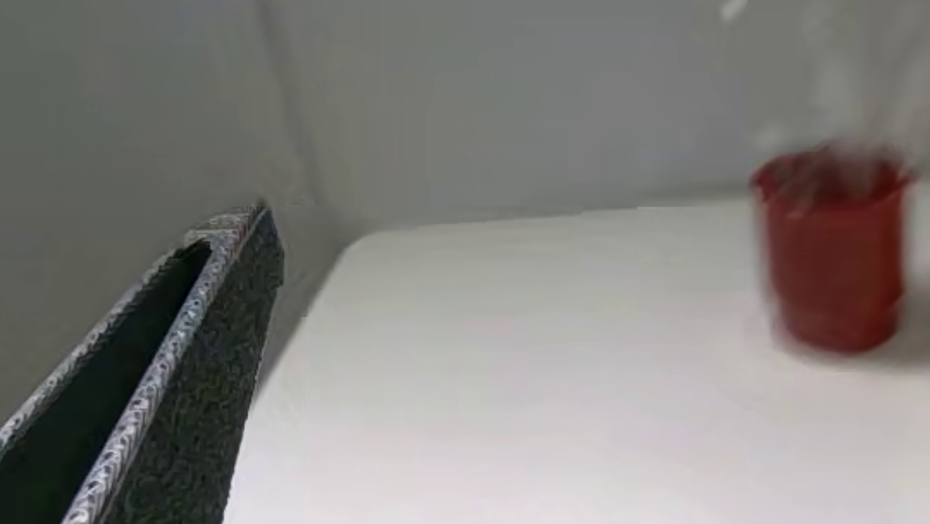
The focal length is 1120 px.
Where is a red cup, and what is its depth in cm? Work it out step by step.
Location: (832, 195)
Endpoints: (819, 349), (833, 151)
Apparent size = sqrt((833 - 819)^2 + (349 - 151)^2) = 198 px
Physical size ≈ 10.6 cm
Depth = focal length * physical size / apparent size = 1120 * 10.6 / 198 = 60.0 cm
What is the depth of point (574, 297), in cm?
66.1
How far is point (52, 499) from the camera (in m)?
0.084
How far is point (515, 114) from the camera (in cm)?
76.2
